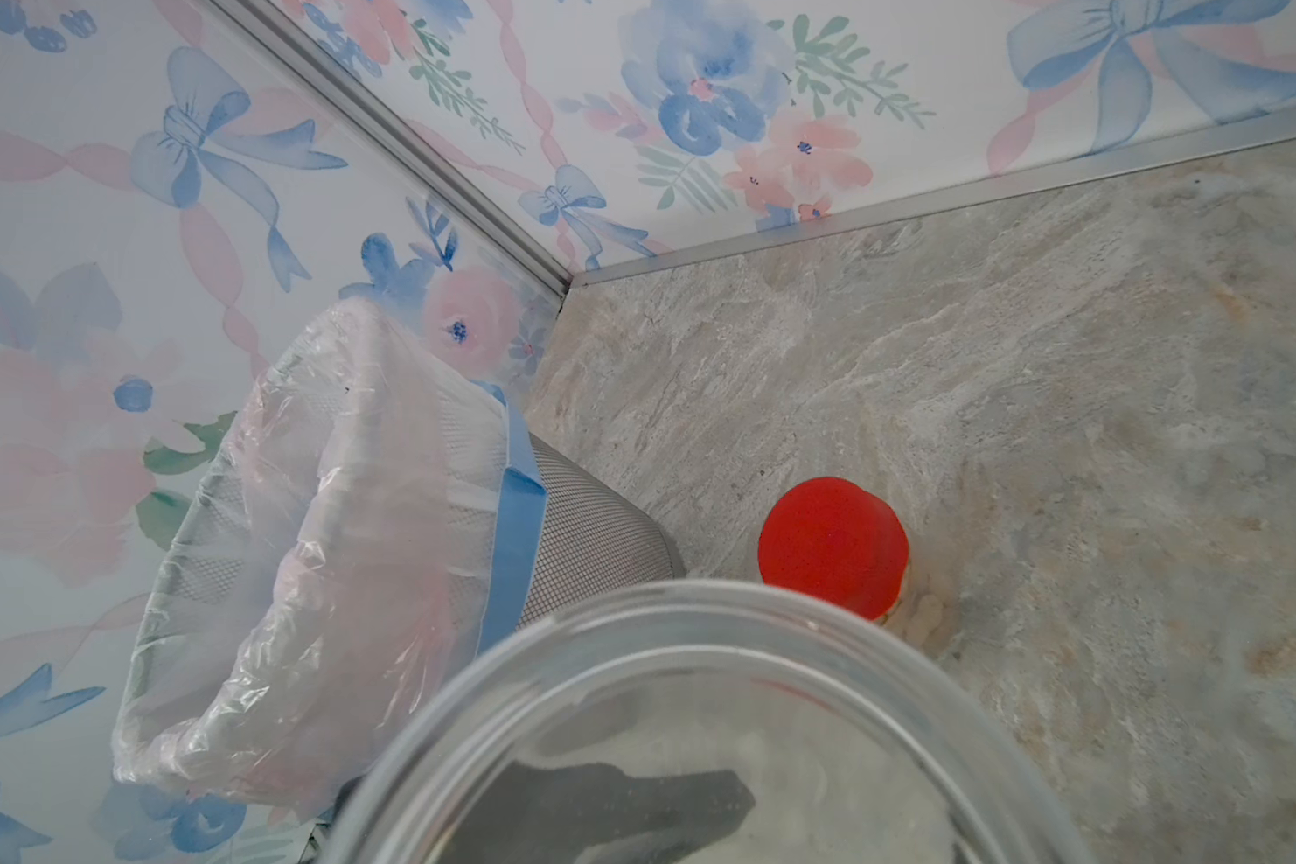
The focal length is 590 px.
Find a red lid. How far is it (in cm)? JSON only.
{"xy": [834, 541], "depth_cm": 28.1}
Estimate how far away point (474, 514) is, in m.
0.318
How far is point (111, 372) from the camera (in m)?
0.534
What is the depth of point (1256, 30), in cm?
34.0
